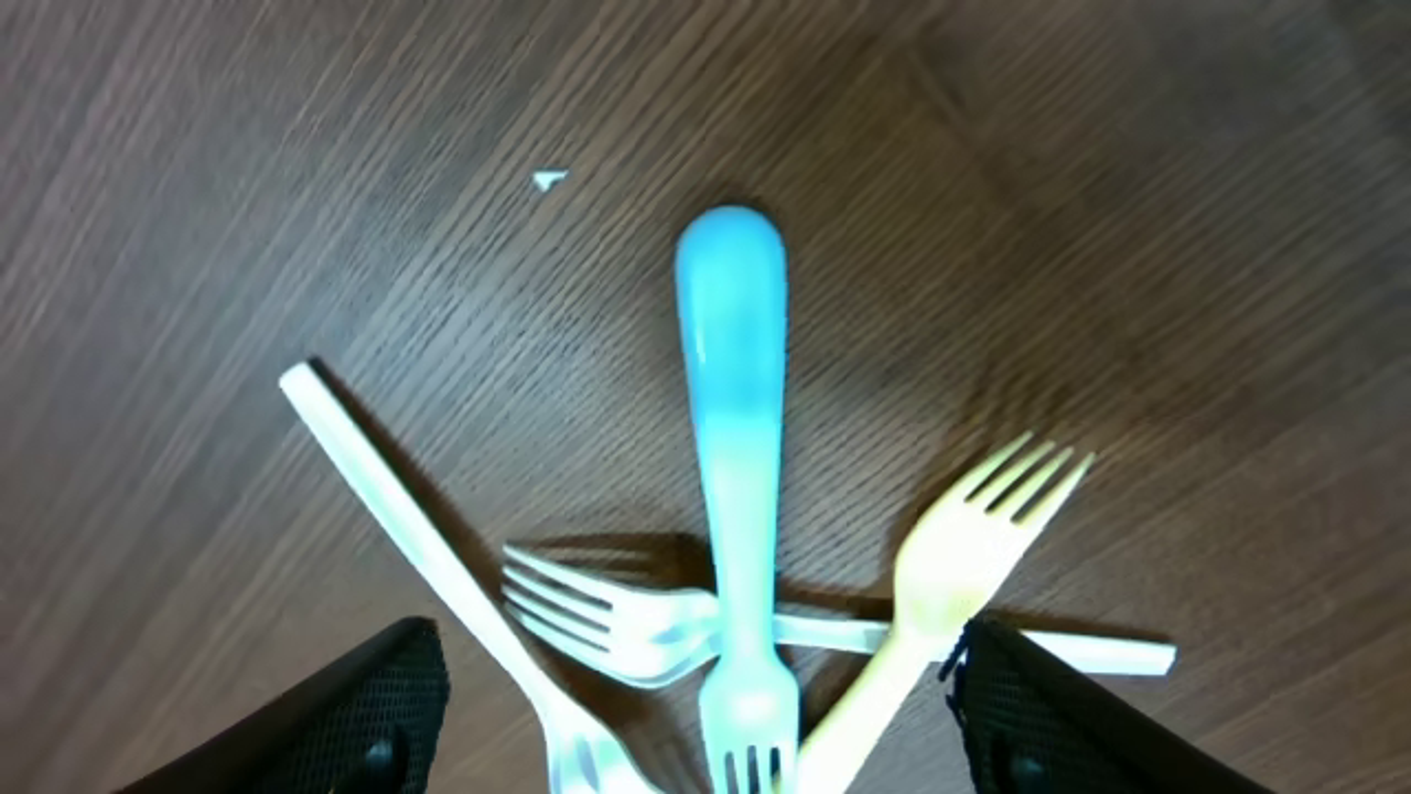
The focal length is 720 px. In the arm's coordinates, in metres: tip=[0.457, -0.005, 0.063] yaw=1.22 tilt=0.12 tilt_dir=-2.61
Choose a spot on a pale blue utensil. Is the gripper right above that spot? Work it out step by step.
Pale blue utensil: at (733, 398)
Where the gripper would land: (729, 450)
Error right in the picture: about 0.000 m
Error up in the picture: about 0.013 m
Picture right, in the arm's axes = (cos(yaw), sin(yaw)) = (cos(1.22), sin(1.22)) = (0.344, 0.939)
Picture up, in the arm's axes = (-sin(yaw), cos(yaw)) = (-0.939, 0.344)
Move = error right * picture right + error up * picture up = 0.000 * (0.344, 0.939) + 0.013 * (-0.939, 0.344) = (-0.012, 0.004) m
Goal = tip + move = (0.457, -0.005) + (-0.012, 0.004) = (0.445, -0.001) m
Length of the move = sqrt((-0.012)^2 + 0.004^2) = 0.013 m
Lined up (within 0.02 m)? 0.013 < 0.02, so yes
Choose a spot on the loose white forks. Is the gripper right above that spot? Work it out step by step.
Loose white forks: at (598, 618)
Where the gripper would land: (729, 450)
Error right in the picture: about -0.030 m
Error up in the picture: about -0.044 m
Picture right, in the arm's axes = (cos(yaw), sin(yaw)) = (cos(1.22), sin(1.22)) = (0.344, 0.939)
Picture up, in the arm's axes = (-sin(yaw), cos(yaw)) = (-0.939, 0.344)
Move = error right * picture right + error up * picture up = -0.030 * (0.344, 0.939) + (-0.044) * (-0.939, 0.344) = (0.031, -0.043) m
Goal = tip + move = (0.457, -0.005) + (0.031, -0.043) = (0.488, -0.048) m
Length of the move = sqrt(0.031^2 + (-0.043)^2) = 0.053 m
Lined up (within 0.02 m)? 0.053 >= 0.02, so no
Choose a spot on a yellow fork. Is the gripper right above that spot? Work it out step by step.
Yellow fork: at (982, 541)
Where the gripper would land: (729, 450)
Error right in the picture: about 0.057 m
Error up in the picture: about -0.022 m
Picture right, in the arm's axes = (cos(yaw), sin(yaw)) = (cos(1.22), sin(1.22)) = (0.344, 0.939)
Picture up, in the arm's axes = (-sin(yaw), cos(yaw)) = (-0.939, 0.344)
Move = error right * picture right + error up * picture up = 0.057 * (0.344, 0.939) + (-0.022) * (-0.939, 0.344) = (0.040, 0.046) m
Goal = tip + move = (0.457, -0.005) + (0.040, 0.046) = (0.497, 0.041) m
Length of the move = sqrt(0.040^2 + 0.046^2) = 0.061 m
Lined up (within 0.02 m)? 0.061 >= 0.02, so no
